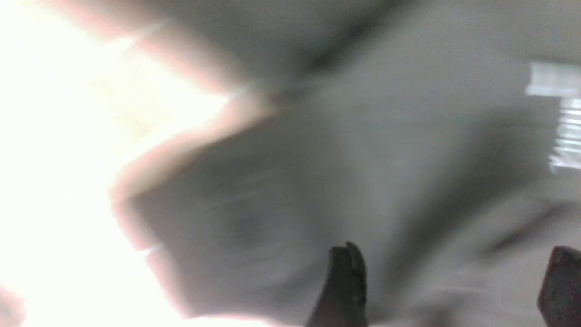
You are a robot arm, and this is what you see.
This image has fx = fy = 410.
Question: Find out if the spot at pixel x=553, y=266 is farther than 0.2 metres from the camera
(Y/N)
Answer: N

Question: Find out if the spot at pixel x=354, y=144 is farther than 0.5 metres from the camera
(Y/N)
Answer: N

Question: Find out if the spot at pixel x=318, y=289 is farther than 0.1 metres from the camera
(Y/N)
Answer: Y

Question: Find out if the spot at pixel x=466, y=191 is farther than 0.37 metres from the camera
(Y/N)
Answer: N

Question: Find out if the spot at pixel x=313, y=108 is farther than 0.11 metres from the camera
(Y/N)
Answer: Y

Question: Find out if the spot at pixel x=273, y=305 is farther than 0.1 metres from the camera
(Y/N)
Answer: Y

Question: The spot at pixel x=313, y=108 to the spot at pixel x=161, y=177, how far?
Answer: 0.087 metres

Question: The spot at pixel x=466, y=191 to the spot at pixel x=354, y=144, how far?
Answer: 0.068 metres

